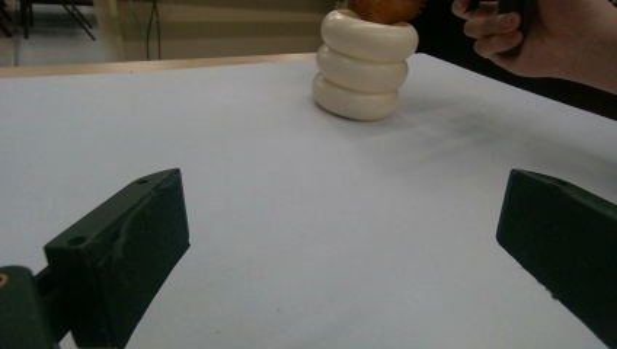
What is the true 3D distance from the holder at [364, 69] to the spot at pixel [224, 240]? around 22.1 centimeters
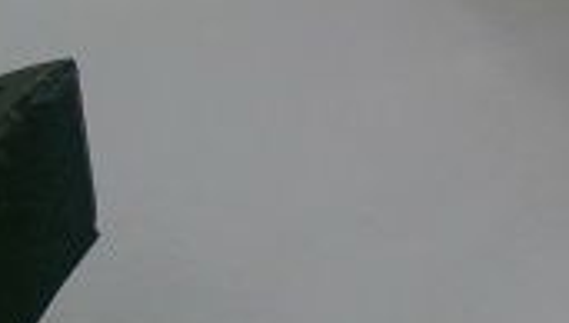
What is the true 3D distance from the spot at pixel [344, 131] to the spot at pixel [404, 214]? around 3.9 centimeters
